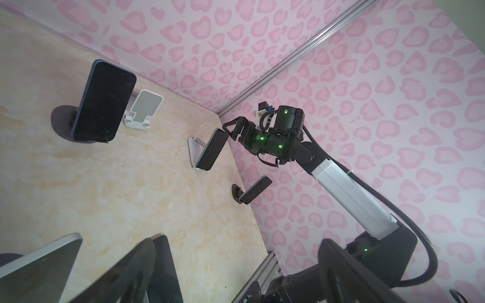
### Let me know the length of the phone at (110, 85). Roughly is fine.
roughly 6 inches

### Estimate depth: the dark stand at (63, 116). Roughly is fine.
roughly 13 inches

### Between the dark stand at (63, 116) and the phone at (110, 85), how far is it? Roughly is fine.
roughly 5 inches

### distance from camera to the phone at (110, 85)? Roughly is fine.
roughly 12 inches

